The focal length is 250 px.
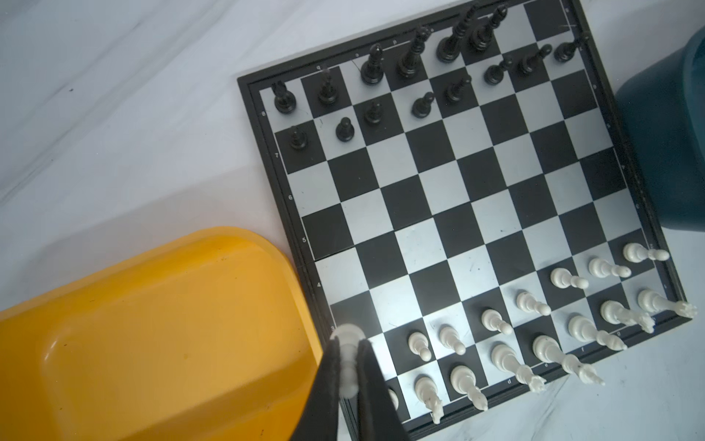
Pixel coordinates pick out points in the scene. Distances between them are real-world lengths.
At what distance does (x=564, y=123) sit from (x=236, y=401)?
0.371 m

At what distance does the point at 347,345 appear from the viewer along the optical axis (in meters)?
0.093

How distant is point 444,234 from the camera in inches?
8.40

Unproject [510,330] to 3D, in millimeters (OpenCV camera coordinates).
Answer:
(123, 82, 188)

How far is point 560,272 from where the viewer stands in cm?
21.1

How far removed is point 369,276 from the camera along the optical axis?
8.23 inches

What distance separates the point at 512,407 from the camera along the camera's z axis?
0.759ft

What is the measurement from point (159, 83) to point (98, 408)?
272mm

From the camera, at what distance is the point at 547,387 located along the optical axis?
0.766 feet

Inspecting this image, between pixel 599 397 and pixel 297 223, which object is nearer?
pixel 297 223

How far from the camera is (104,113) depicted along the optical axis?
0.740 ft

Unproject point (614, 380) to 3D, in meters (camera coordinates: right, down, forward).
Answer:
(0.255, 0.149, 0.237)

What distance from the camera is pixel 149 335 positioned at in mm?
216

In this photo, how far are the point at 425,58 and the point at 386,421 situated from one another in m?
0.245

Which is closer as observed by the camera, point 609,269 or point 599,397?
point 609,269

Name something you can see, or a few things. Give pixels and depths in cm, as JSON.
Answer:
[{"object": "shallow yellow plastic tray", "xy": [152, 324], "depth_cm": 21.6}]

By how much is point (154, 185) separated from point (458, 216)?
27.3cm
